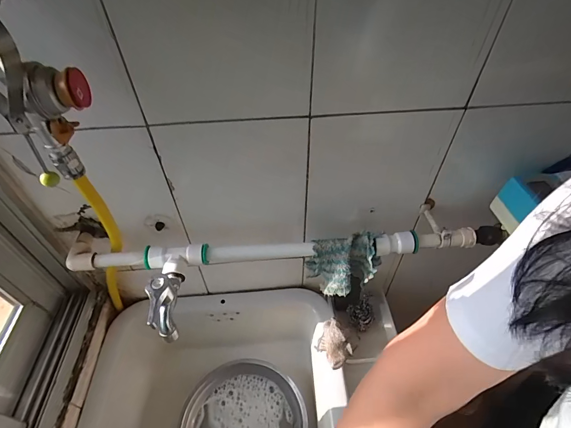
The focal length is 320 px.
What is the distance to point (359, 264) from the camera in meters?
0.52

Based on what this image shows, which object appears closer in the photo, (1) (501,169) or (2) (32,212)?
(2) (32,212)

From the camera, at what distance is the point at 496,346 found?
0.25 metres

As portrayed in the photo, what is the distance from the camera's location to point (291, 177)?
0.53 m

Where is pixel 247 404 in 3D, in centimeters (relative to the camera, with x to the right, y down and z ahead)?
(-8.1, 40.3, 68.7)

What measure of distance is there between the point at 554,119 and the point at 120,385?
954mm

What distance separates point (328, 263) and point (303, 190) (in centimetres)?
13.3

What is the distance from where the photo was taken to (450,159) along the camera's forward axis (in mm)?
506

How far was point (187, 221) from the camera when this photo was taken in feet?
1.89

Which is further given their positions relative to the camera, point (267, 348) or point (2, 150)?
point (267, 348)

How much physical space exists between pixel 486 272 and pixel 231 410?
2.014 feet

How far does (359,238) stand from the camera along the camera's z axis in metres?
0.49

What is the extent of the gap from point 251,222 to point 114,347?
18.29 inches

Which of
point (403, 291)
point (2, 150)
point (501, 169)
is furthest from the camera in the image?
point (403, 291)

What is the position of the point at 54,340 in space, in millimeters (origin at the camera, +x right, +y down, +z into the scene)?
(-409, 223, 573)

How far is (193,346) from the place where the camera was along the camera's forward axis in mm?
777

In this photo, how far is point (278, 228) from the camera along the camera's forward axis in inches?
24.21

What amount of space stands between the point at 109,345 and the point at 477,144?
2.764ft

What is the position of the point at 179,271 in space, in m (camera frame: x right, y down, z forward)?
(-0.149, 0.081, 0.457)

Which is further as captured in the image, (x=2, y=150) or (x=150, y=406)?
(x=150, y=406)

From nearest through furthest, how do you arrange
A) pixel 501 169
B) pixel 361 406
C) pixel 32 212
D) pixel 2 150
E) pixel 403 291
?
1. pixel 361 406
2. pixel 2 150
3. pixel 32 212
4. pixel 501 169
5. pixel 403 291

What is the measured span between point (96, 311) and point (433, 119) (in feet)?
2.22

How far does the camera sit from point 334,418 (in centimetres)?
53.2
